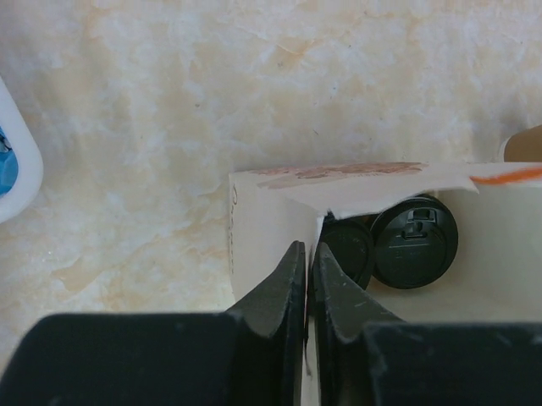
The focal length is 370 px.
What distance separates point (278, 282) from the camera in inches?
3.98

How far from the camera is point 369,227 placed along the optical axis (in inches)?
11.94

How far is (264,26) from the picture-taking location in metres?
0.398

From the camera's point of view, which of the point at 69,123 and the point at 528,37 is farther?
the point at 528,37

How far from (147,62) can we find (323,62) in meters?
0.185

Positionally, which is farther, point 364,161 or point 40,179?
point 364,161

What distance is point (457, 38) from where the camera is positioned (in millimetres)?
443

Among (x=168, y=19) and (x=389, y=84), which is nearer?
(x=168, y=19)

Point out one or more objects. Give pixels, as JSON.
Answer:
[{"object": "white paper bag", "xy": [537, 228]}]

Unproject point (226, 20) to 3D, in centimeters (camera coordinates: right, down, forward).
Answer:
(-4.6, -19.2, 39.0)

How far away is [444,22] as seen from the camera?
0.440 m

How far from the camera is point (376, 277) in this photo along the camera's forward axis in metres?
0.311

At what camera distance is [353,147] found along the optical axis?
416mm

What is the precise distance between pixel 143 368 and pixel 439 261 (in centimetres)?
31.6

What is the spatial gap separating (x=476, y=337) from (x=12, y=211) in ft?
0.982

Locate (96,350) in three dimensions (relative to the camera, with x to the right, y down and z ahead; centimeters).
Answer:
(-1.5, 1.3, 3.3)

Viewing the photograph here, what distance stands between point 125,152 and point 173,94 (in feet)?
0.245

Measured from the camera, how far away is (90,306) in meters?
0.366
